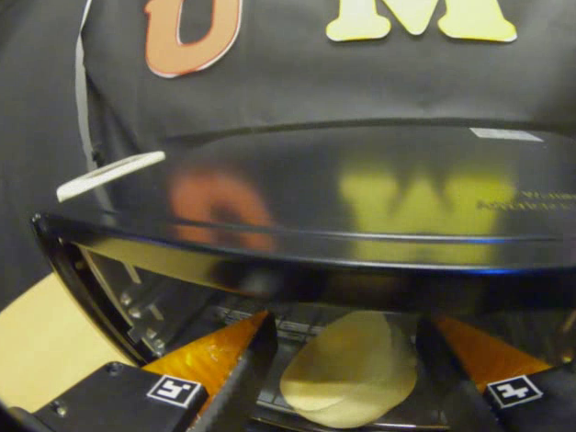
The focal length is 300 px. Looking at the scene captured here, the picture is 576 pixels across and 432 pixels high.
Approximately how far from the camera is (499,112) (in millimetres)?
382

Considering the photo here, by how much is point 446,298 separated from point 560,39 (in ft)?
2.087

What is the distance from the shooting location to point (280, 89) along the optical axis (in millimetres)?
513

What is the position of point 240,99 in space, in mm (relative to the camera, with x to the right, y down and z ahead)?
(-105, -261, 546)

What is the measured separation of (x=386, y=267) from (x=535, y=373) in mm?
74

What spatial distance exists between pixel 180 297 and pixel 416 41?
0.551m

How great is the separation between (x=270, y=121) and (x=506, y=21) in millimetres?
524

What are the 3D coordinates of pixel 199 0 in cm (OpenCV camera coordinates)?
(-25.0, -56.9, 49.3)

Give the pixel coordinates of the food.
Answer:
(350, 369)

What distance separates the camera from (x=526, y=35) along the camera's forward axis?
29.7 centimetres

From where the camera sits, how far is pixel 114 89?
0.641 m

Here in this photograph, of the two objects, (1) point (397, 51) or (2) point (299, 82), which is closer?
(1) point (397, 51)

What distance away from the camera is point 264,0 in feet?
1.490

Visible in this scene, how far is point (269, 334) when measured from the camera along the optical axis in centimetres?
14.2

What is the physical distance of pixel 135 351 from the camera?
17.2 cm

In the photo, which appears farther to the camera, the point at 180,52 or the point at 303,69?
the point at 180,52

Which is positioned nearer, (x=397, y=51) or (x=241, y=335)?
(x=241, y=335)

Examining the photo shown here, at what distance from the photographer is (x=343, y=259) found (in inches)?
2.73
